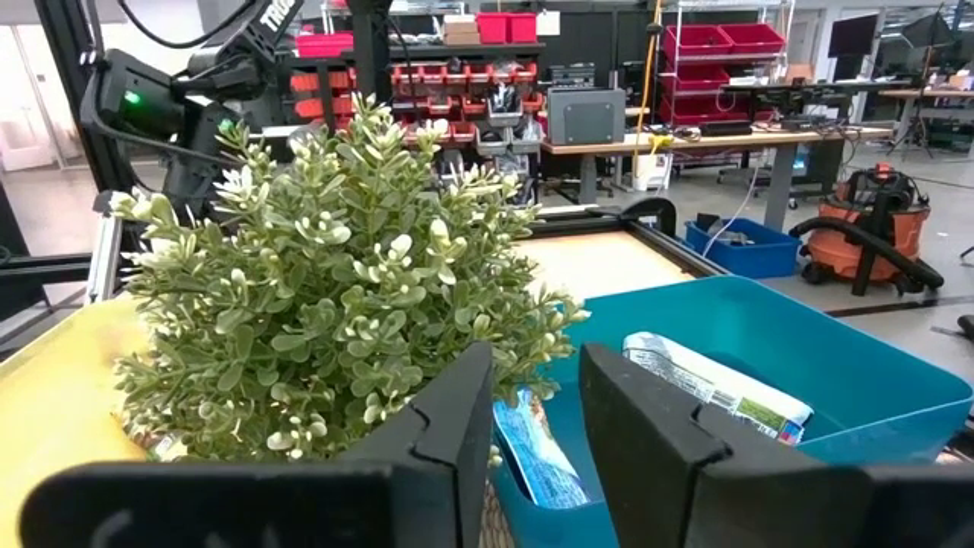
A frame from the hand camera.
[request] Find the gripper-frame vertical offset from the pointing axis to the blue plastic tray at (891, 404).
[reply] Down: 0.123 meters
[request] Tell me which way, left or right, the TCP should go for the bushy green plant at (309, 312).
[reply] Left
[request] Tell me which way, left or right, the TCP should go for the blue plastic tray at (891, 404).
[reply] Right
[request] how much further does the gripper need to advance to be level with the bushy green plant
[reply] 0.050 meters
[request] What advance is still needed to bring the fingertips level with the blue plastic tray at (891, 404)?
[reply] 0.156 meters
